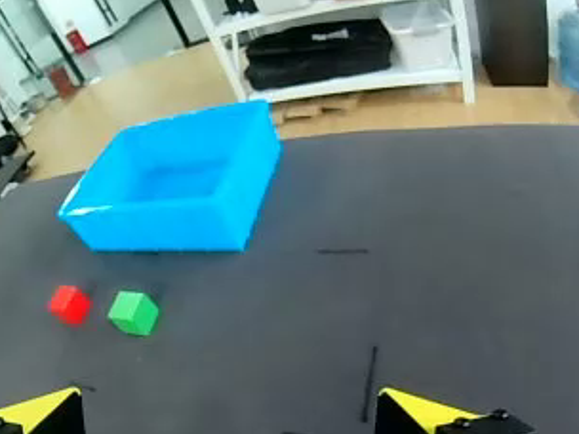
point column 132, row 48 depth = 3.6 metres
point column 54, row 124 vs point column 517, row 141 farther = point column 54, row 124
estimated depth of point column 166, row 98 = 2.7 metres
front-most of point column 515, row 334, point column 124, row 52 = point column 515, row 334
